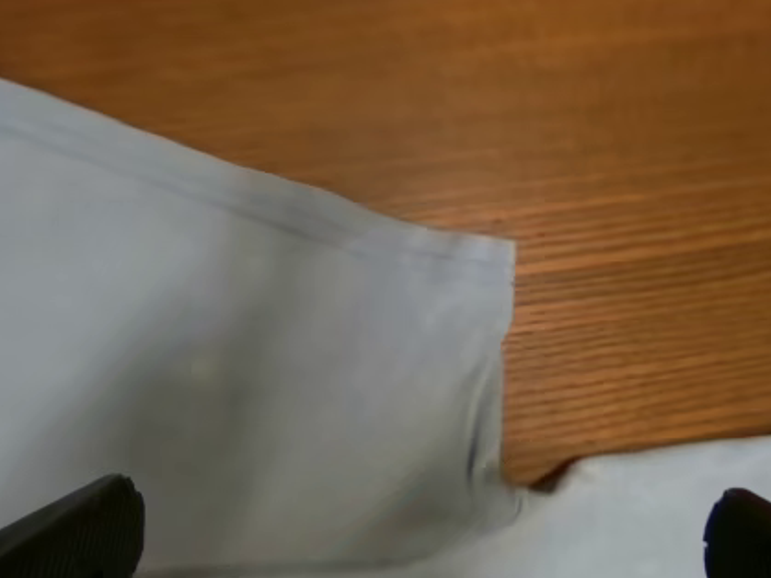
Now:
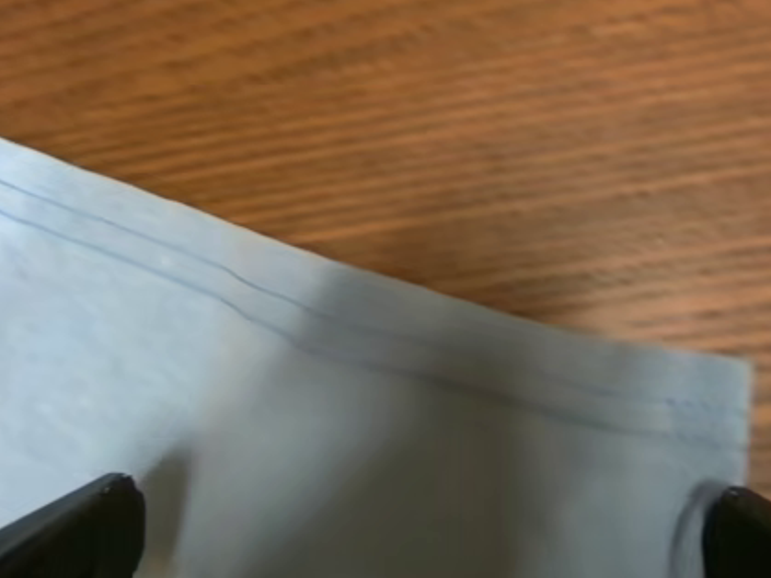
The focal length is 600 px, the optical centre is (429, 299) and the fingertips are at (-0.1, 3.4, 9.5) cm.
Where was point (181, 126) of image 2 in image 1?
[191, 104]
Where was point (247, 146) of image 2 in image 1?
[236, 119]
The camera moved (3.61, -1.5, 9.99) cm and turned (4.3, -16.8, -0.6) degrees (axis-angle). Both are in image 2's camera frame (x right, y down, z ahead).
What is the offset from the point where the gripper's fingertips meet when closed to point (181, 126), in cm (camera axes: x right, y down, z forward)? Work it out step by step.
Same point in image 1: (191, 104)
Lens distortion: small
Without the rotation = (191, 104) rotated by (-4.3, 16.8, 0.6) degrees = (383, 163)
Disparity in x = 383 - 181 = 202 px
Pixels from centre = 383 - 429 = -46 px
Depth = (focal length * move right - pixels from centre * move ahead) / disparity = (600 * 3.61 - (-46) * 9.99) / 202 = (2166 - (-459.54)) / 202 = 2625.54 / 202 = 13.0 cm
Right of the camera = (x - centre x) * depth / focal length = (181 - 429) * 13.0 / 600 = -5.4 cm
Down from the camera = (y - centre y) * depth / focal length = (126 - 299) * 13.0 / 600 = -3.7 cm
From the fingertips = (right, down, depth) - fingertips = (-5.4, -3.7, 13.0) - (-0.1, 3.4, 9.5) = (-5.3, -7.1, 3.5) cm
Would the fingertips close on that exact spot? no
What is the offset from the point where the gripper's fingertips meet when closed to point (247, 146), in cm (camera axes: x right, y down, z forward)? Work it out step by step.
Same point in image 1: (236, 119)
Lens distortion: small
Without the rotation = (236, 119) rotated by (-4.3, 16.8, 0.6) degrees = (422, 174)
Disparity in x = 422 - 247 = 175 px
Pixels from centre = 422 - 429 = -7 px
Depth = (focal length * move right - pixels from centre * move ahead) / disparity = (600 * 3.61 - (-7) * 9.99) / 175 = (2166 - (-69.93)) / 175 = 2235.93 / 175 = 12.8 cm
Right of the camera = (x - centre x) * depth / focal length = (247 - 429) * 12.8 / 600 = -3.9 cm
Down from the camera = (y - centre y) * depth / focal length = (146 - 299) * 12.8 / 600 = -3.3 cm
From the fingertips = (right, down, depth) - fingertips = (-3.9, -3.3, 12.8) - (-0.1, 3.4, 9.5) = (-3.8, -6.7, 3.3) cm
Would the fingertips close on that exact spot? no
